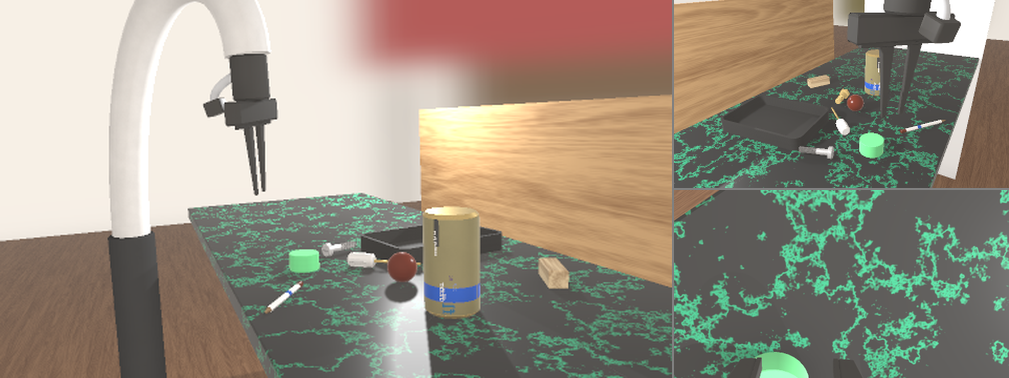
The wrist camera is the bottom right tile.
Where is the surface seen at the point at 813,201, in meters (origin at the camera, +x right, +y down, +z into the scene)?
(-0.017, -0.050, 0.242)

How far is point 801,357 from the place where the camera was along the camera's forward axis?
268 mm

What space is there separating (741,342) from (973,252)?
16.1cm

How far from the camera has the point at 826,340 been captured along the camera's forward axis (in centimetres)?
26.7

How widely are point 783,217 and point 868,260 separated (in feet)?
0.20

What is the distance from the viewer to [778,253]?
24.8 centimetres

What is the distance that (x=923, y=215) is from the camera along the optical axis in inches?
9.94

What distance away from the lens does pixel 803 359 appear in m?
0.27

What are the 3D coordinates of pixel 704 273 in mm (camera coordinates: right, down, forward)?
(-85, -6, 246)

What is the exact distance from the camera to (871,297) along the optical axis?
263mm

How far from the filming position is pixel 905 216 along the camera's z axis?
251 millimetres

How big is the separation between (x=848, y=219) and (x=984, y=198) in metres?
0.09

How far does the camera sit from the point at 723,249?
0.24 meters

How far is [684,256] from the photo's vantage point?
0.793 ft

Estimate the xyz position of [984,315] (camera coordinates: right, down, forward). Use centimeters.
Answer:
(9.6, 2.1, 27.5)
